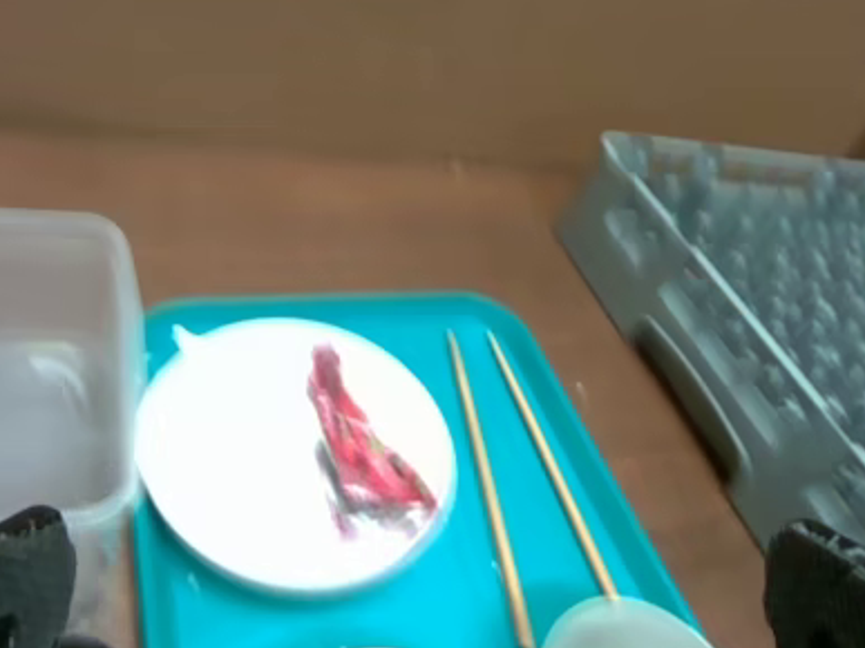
Assess: does a 8.7cm forward motion of the gripper leave the fingertips short of the teal tray seen at column 233, row 637? (yes/no) Yes.
If someone slid the teal tray seen at column 233, row 637 over to the plate seen at column 293, row 459, would it travel up or down in the frame? up
As seen in the frame, on which horizontal side of the fingertips is the plate seen at column 293, row 459? left
